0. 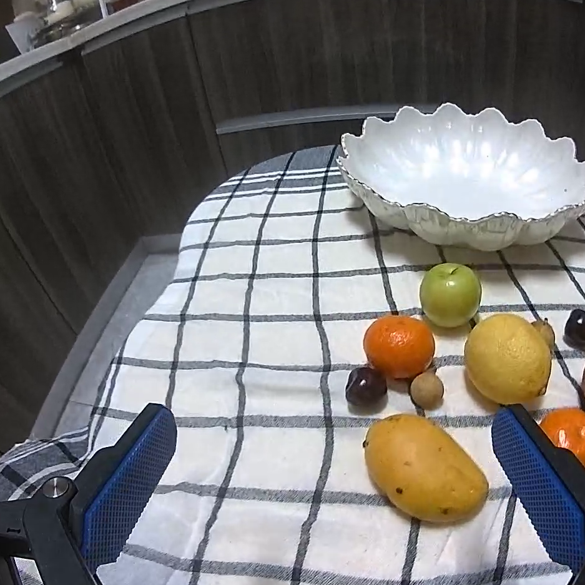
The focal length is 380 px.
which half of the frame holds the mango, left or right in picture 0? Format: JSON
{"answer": "right"}
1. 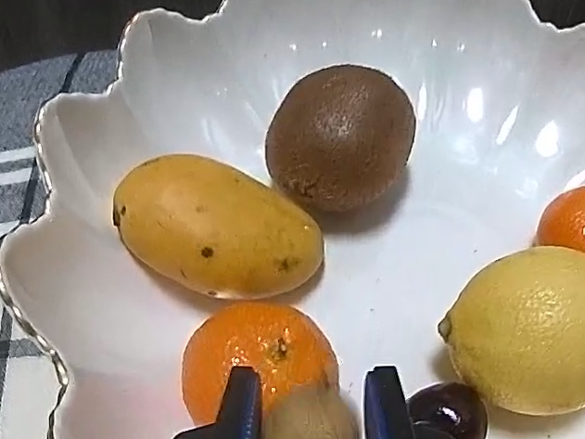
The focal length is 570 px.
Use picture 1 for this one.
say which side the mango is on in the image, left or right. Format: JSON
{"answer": "left"}
